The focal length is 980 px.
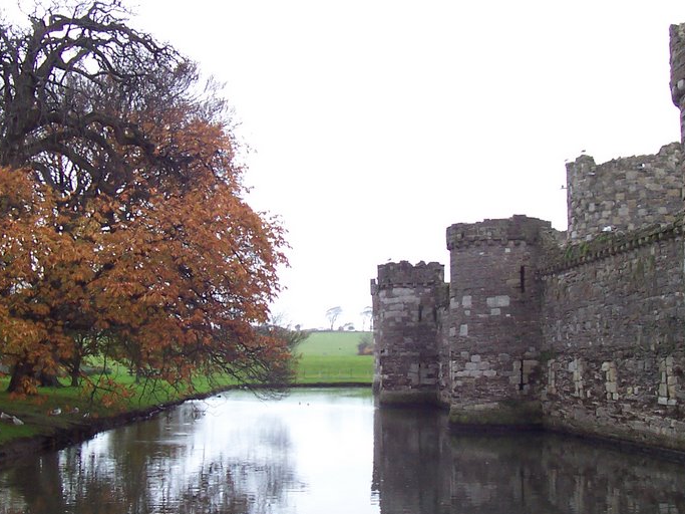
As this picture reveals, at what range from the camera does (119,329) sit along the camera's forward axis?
2402cm

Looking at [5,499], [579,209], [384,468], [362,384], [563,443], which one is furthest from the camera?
[362,384]

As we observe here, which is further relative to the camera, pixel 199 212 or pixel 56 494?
pixel 199 212

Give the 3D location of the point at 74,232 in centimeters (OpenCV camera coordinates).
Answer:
(-628, -57, 2327)

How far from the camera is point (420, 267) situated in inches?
1701

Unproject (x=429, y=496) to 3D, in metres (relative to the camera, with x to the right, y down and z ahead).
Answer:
(1.49, 4.09, 16.76)

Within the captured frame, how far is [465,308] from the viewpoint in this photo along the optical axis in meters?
30.0

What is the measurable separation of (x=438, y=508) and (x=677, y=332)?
310 inches

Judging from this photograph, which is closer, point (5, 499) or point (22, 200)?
point (5, 499)

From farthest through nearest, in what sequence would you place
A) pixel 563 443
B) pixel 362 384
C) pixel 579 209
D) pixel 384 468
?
1. pixel 362 384
2. pixel 579 209
3. pixel 563 443
4. pixel 384 468

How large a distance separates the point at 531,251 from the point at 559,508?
15.3m

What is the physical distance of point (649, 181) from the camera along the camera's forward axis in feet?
93.3

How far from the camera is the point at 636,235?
22486 millimetres

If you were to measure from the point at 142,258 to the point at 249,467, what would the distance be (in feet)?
18.0

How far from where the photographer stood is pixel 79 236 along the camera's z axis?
2322 centimetres

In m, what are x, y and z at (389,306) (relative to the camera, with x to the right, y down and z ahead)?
(2.08, 2.19, 43.29)

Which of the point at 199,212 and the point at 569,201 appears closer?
the point at 199,212

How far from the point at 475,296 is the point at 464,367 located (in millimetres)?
2187

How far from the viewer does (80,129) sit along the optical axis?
2624 cm

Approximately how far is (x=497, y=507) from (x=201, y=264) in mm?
10451

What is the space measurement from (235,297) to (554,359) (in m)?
9.45

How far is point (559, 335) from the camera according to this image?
27.7 metres

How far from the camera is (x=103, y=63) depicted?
1048 inches
